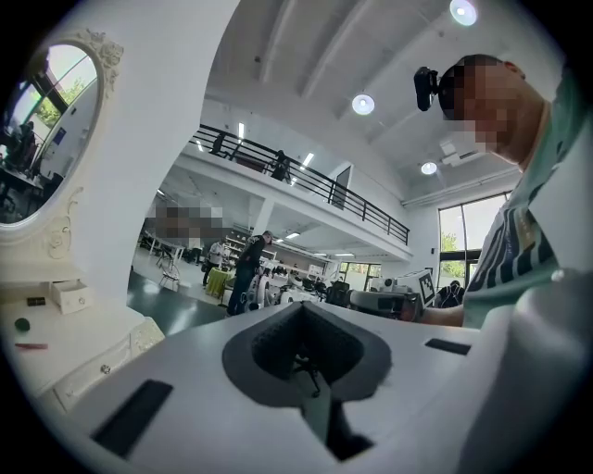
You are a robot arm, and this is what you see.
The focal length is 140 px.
1. The surface at (339, 125) is further than the surface at (204, 317) by how much?
A. 2.1 m B. 1.1 m
A.
2. How far away does the surface at (231, 154) sit from the point where this was shot?
A. 5.3 m B. 2.9 m
B.
3. I'm wondering how far the surface at (224, 142) is from the surface at (317, 225).
A. 6.8 m B. 3.3 m
B.
4. How far is the surface at (317, 225) from me, looking through this camera?
A. 3.7 m B. 5.6 m
A.
5. How far does the camera sit from the surface at (325, 147)?
A. 40.4 m B. 3.9 m C. 8.6 m D. 18.6 m
B.
